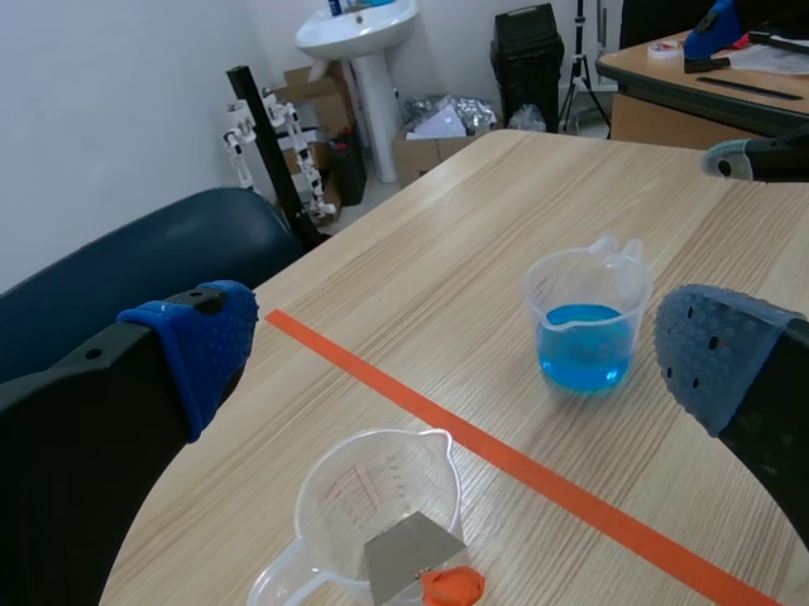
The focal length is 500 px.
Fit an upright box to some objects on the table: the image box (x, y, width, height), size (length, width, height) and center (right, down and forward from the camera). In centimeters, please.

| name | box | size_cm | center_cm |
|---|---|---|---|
| clear plastic measuring cup | [523, 236, 129, 155] | [9.3, 9.0, 8.4] | [14.7, 1.6, 39.7] |

